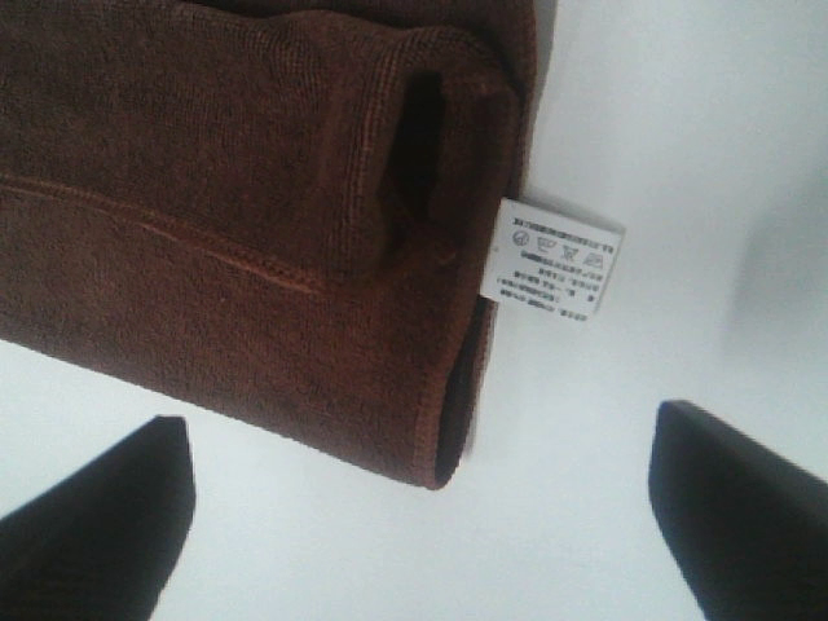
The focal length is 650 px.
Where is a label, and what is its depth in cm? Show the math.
Location: (550, 261)
Edges: (490, 247), (607, 280)
Apparent span = sqrt((607 - 490)**2 + (280 - 247)**2) = 122 px
Real span ~ 2.9 cm
Depth = focal length * real span / apparent span = 650 * 2.9 / 122 = 15.5 cm
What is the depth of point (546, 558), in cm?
18.6
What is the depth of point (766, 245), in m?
0.139
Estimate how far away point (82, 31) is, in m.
0.176
